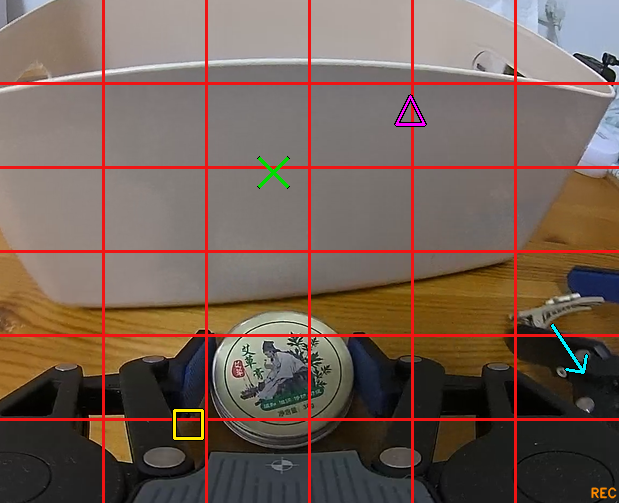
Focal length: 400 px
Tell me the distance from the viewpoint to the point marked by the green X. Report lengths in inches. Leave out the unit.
4.6
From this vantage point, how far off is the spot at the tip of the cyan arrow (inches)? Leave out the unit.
4.6
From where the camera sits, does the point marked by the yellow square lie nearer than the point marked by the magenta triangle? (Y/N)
N
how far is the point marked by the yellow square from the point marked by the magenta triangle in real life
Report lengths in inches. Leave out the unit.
5.3
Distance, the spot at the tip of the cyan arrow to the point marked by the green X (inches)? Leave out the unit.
5.2
